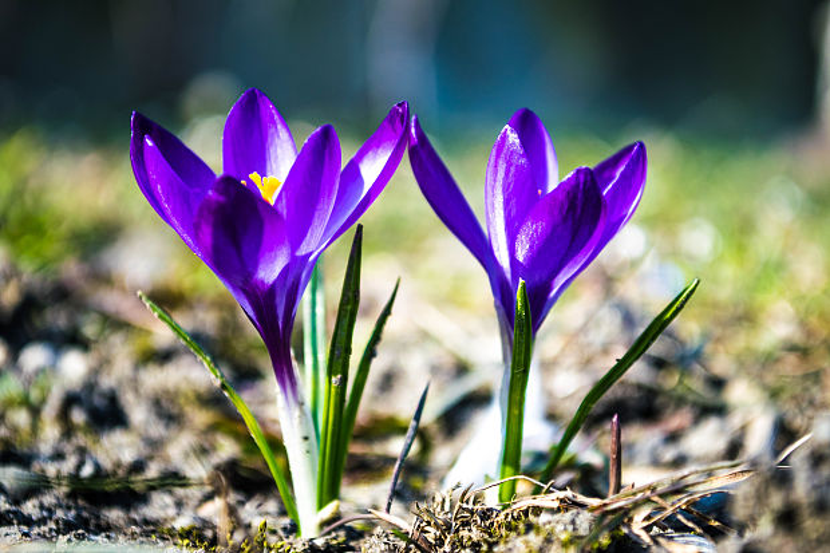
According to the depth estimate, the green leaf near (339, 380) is 217 mm from the camera.
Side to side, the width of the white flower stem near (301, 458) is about 6 mm.
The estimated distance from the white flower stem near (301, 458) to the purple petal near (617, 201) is 79 mm.
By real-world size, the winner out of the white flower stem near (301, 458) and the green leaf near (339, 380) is the green leaf.
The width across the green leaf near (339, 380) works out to 4 mm.
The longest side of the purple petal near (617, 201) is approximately 37 mm.
